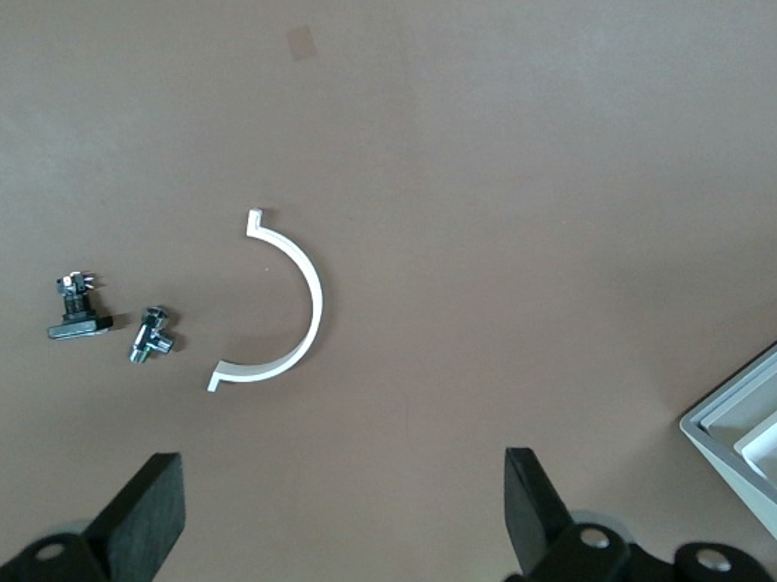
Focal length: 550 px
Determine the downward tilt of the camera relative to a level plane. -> 76°.
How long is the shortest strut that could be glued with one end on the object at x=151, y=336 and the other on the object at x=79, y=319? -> 2.9cm.
